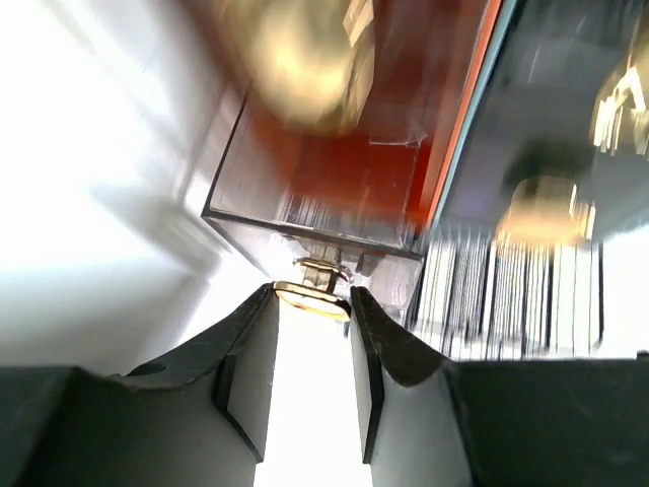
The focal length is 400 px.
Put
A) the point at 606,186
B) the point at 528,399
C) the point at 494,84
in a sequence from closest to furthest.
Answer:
the point at 528,399 < the point at 494,84 < the point at 606,186

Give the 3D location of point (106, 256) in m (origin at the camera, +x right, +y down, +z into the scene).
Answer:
(-0.047, 0.002, 0.084)

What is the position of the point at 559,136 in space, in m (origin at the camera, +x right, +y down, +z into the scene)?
(0.074, -0.036, 0.126)

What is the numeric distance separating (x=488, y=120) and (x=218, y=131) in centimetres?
8.4

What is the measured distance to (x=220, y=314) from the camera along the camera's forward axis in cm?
14.5

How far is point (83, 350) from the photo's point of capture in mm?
83

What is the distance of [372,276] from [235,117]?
0.219 ft

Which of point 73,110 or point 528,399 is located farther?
point 73,110

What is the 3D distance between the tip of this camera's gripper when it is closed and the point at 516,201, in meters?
0.089

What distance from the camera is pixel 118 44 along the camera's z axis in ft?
0.249

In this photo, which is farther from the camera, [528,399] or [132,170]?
[132,170]

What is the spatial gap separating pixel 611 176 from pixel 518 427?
0.146 meters

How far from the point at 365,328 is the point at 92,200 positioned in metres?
0.066

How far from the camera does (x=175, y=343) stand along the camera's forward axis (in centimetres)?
12.0

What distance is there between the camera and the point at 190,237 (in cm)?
11.5

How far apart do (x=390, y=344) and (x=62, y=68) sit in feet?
0.265

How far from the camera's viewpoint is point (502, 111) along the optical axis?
0.120 meters

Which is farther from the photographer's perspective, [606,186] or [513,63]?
[606,186]

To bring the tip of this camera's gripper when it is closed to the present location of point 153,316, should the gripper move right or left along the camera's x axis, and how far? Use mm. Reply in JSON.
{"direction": "left", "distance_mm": 41}

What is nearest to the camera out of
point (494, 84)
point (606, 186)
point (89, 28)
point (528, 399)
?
point (528, 399)

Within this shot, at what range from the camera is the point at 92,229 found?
79mm

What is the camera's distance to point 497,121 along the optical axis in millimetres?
125

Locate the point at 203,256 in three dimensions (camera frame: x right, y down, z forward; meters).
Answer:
(-0.039, 0.002, 0.124)

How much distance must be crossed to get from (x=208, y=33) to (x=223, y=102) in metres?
0.018

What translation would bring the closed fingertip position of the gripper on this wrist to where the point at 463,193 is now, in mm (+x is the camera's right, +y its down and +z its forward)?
(64, -40, 18)

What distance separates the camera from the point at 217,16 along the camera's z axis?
0.346 ft
